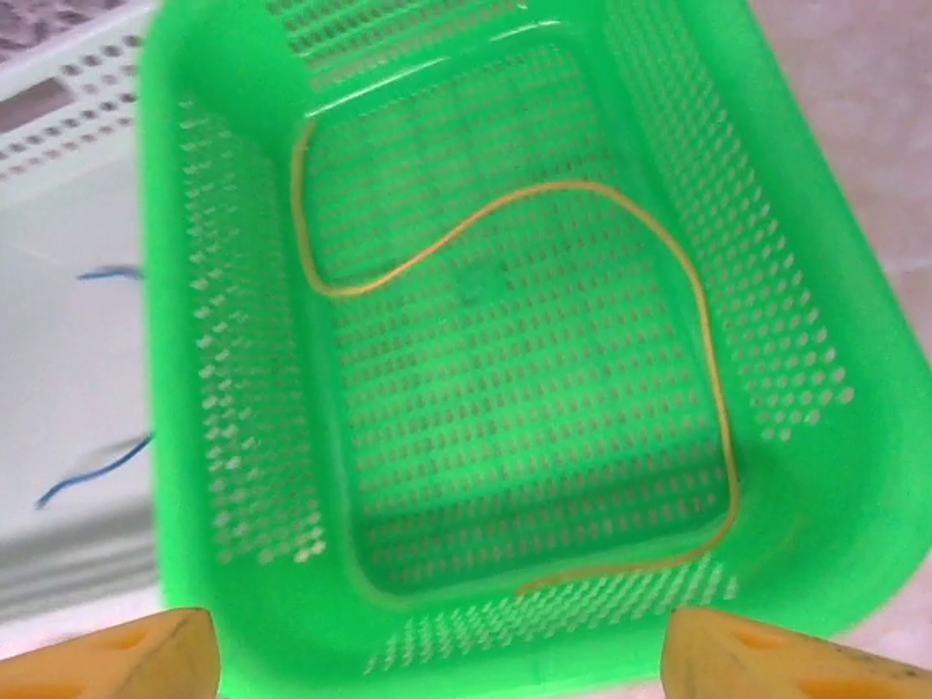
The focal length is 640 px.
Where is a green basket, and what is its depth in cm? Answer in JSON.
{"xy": [877, 375], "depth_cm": 18.8}
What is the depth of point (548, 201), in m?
0.338
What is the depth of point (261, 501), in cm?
27.9
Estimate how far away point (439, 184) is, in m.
0.361
